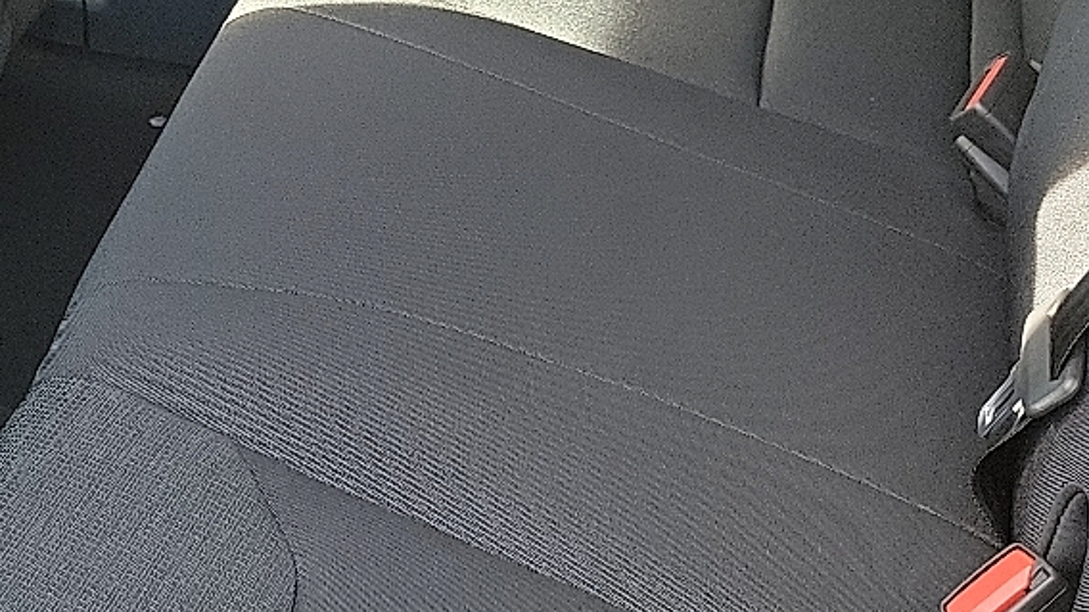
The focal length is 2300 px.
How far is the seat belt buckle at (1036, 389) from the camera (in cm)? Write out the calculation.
Edges: (975, 428), (1083, 356)
Actual size ≈ 6.5 cm
Size in pixels = √((1083 - 975)² + (428 - 356)²) = 130 px
Distance from the camera = focal length · actual size / size in pixels = 2300 · 6.5 / 130 = 115.0 cm
